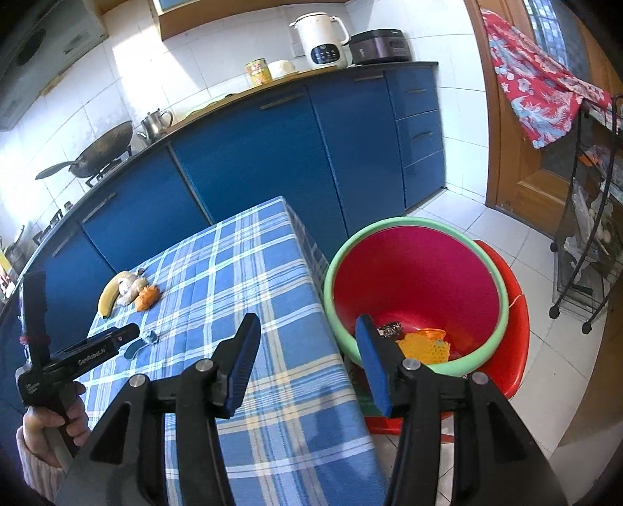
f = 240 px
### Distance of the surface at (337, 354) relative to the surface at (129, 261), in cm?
74.5cm.

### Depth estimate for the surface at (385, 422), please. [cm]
37.5cm.

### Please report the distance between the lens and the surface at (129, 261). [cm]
62.2cm.

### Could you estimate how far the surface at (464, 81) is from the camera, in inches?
29.0in.

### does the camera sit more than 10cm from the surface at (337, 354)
Yes.

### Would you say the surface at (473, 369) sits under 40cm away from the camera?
Yes.

